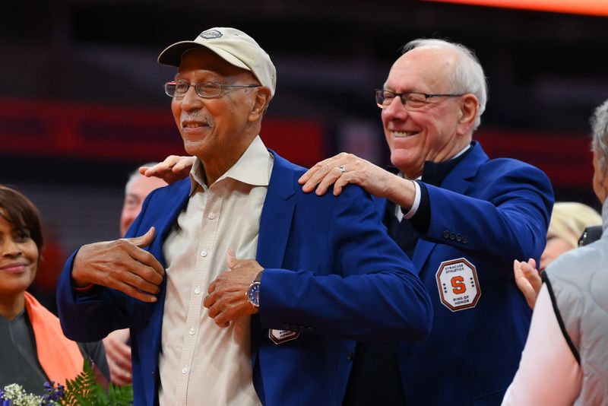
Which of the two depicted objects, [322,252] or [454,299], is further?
[454,299]

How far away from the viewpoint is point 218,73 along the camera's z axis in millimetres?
5062

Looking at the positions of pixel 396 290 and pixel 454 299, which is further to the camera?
pixel 454 299

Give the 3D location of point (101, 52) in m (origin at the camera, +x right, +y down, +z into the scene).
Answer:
(-2.92, -2.16, 28.23)

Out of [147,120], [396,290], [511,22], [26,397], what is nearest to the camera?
[396,290]

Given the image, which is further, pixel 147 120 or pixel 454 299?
pixel 147 120

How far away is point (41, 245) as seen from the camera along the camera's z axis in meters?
7.35

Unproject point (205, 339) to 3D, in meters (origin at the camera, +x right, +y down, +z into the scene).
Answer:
(-0.24, 0.34, 4.84)

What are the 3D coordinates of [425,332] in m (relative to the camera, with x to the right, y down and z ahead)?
(0.29, 0.31, 4.71)

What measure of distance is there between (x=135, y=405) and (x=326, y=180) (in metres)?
0.80

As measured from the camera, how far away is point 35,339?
6.96m

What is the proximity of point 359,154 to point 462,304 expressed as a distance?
687 inches

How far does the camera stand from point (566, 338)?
3.81 m

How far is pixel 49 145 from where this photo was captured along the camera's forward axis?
2048 cm

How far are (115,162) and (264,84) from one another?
53.2 ft

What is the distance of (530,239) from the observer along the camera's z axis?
5719 mm

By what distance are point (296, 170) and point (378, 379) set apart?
0.89 m

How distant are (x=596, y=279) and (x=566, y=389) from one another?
24 centimetres

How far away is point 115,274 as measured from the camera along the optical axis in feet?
16.2

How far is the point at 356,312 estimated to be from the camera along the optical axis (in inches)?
179

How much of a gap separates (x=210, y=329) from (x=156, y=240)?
1.51ft

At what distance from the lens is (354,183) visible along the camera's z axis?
5027 mm

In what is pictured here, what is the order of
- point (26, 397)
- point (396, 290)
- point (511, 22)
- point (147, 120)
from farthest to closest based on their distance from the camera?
point (511, 22), point (147, 120), point (26, 397), point (396, 290)
